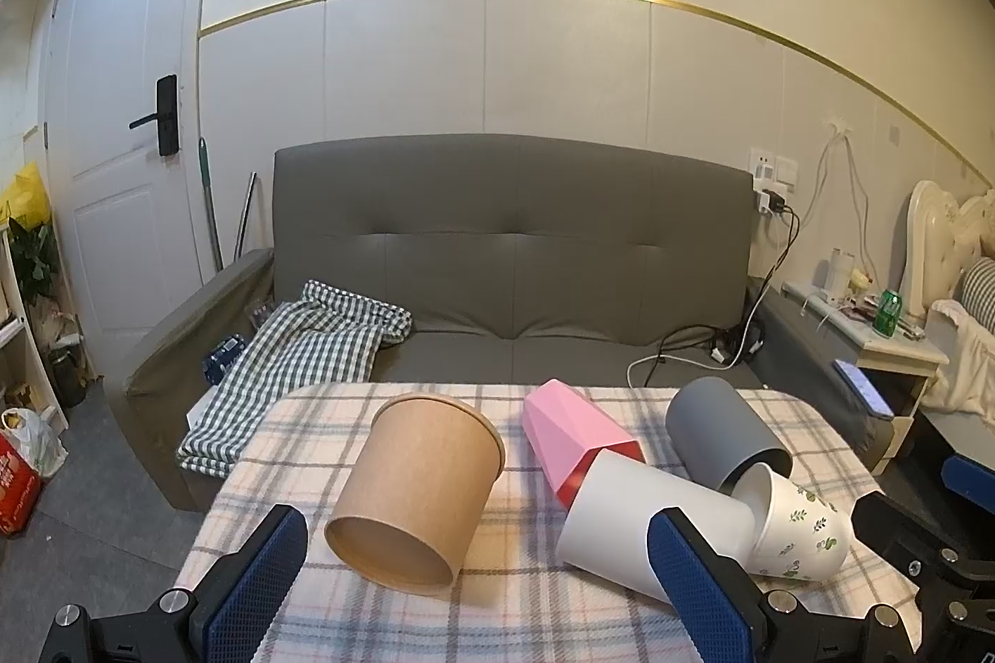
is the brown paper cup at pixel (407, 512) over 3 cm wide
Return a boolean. True
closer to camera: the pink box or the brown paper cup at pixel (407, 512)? The brown paper cup
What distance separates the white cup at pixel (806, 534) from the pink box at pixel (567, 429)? 17.0 cm
